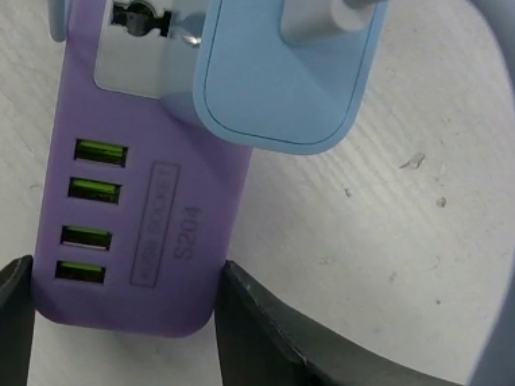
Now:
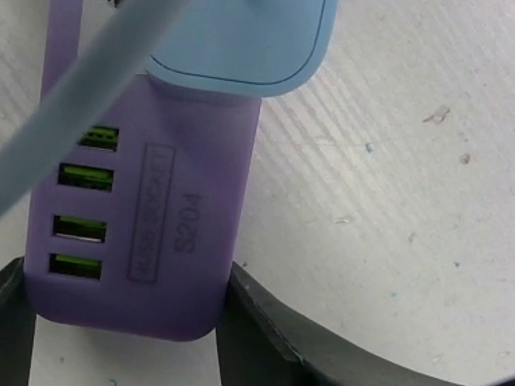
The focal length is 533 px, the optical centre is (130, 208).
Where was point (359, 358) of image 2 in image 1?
on the gripper
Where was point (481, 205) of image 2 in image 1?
[460, 246]
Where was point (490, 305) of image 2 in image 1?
[472, 341]
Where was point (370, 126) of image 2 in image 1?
[348, 172]
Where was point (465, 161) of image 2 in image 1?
[442, 204]
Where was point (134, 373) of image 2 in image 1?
out of view
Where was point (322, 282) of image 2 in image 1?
hidden
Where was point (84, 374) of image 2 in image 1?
out of view
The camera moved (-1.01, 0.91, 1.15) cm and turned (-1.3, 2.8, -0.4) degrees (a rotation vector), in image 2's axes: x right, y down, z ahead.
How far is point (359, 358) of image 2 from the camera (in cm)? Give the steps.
Same point in image 1: it moves with the camera, so can't triangulate
Depth: about 8.0 cm
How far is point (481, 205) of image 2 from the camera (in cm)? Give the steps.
Same point in image 1: (460, 246)
Lens distortion: too large to triangulate
Depth: about 15.1 cm
